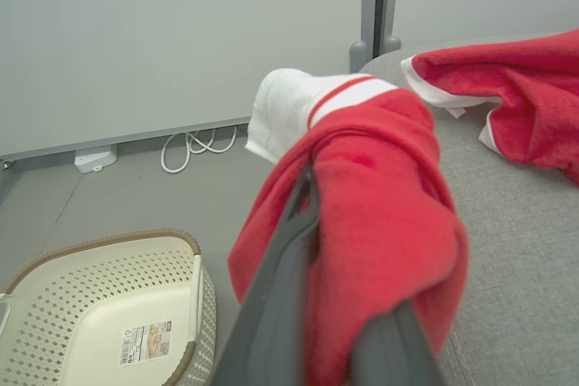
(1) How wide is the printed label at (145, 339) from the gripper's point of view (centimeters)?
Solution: ~5.3 cm
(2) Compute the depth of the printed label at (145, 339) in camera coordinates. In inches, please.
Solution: ~19.1 in
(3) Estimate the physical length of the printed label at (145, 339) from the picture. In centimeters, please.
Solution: ~8.1 cm
